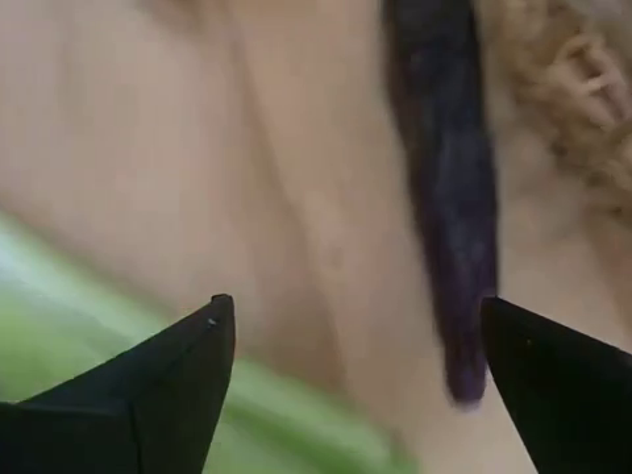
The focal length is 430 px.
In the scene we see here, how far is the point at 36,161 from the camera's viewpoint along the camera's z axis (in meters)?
0.168

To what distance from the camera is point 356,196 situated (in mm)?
174

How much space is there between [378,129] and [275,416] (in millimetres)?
121

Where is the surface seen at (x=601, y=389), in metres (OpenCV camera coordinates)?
(0.045, 0.024, 0.066)

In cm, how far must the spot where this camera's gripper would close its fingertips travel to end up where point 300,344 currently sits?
5.8

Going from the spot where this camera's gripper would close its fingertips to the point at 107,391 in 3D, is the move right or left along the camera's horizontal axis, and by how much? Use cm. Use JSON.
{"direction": "left", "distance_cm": 4.1}

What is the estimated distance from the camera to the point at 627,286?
0.564 feet

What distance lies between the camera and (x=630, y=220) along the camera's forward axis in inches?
6.91

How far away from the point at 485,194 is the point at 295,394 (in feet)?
0.356

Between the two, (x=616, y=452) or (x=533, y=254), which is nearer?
(x=616, y=452)

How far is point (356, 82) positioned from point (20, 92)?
0.457 ft

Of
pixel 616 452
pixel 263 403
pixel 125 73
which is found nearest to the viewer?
pixel 616 452

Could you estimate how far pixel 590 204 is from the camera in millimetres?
177

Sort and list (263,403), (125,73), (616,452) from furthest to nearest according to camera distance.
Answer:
(125,73), (263,403), (616,452)

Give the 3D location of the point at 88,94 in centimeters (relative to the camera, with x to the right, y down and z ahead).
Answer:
(-9.4, -5.9, 17.7)

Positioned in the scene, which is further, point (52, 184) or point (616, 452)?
point (52, 184)

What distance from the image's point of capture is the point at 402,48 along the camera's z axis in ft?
0.601

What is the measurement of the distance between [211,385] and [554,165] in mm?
165

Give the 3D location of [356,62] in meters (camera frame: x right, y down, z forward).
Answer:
(0.018, -0.077, 0.188)

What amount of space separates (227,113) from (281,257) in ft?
0.214

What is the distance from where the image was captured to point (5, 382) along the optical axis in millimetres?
148

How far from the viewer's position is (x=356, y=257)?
0.553 ft

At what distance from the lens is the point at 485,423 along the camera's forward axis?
15.7cm

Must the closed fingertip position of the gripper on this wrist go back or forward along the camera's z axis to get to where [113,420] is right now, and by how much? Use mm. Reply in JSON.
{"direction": "back", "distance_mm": 55}

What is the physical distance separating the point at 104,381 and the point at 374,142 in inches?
5.66

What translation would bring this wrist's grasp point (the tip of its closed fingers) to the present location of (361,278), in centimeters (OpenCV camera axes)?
(0.6, -0.3, 5.8)
